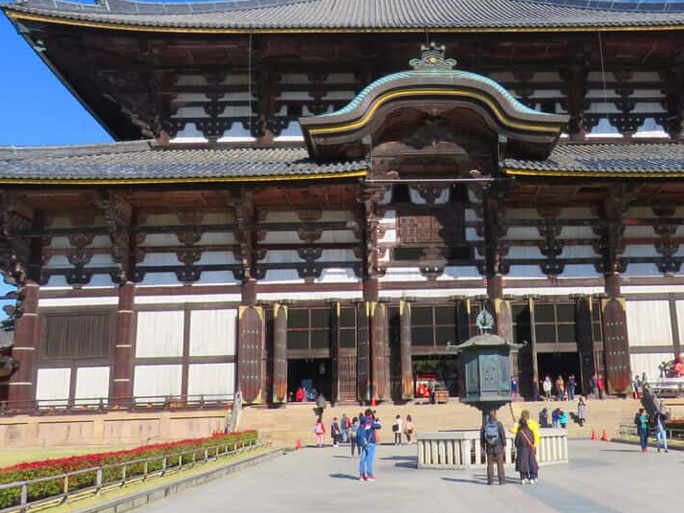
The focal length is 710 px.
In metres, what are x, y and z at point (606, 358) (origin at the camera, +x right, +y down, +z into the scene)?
(10.00, 3.87, 26.18)

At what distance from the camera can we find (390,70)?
30799mm

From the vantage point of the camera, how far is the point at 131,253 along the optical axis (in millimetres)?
28475

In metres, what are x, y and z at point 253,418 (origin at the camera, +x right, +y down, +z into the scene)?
(-3.06, 5.69, 25.68)

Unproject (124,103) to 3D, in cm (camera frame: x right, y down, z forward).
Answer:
(-904, -644, 3111)

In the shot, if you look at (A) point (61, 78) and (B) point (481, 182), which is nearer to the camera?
(B) point (481, 182)

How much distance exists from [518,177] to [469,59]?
24.3 ft

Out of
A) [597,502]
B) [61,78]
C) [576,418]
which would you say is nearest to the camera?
[597,502]

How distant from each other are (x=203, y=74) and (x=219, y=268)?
8786 millimetres

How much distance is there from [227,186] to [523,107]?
1127 cm

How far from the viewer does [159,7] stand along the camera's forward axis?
117ft

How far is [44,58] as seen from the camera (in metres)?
30.7

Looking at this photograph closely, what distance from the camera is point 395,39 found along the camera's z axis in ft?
97.3

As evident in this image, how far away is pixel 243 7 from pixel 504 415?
24803 millimetres

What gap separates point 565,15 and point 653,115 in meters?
6.08

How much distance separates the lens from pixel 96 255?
2875cm

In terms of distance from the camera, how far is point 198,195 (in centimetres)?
2729

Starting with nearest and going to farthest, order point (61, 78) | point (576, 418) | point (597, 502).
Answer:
point (597, 502) → point (576, 418) → point (61, 78)

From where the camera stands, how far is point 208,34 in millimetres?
28929

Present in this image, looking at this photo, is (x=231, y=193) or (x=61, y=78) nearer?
(x=231, y=193)

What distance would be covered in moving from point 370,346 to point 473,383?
905 centimetres

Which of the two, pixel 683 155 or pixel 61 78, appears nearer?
pixel 683 155

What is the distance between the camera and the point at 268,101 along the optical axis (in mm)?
30721
